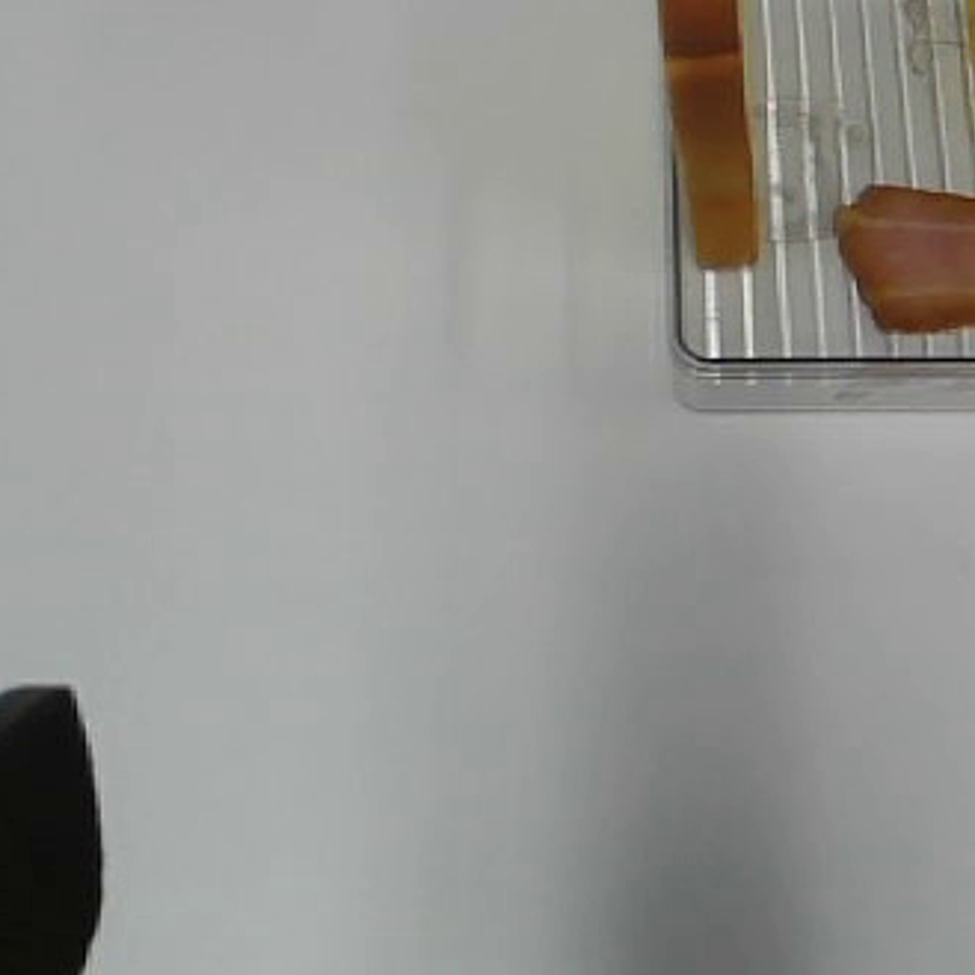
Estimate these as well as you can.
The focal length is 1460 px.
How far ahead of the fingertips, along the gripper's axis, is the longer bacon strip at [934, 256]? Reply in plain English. 0.334m more.
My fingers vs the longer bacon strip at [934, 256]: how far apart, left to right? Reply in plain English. For the longer bacon strip at [934, 256]: 0.095m right.
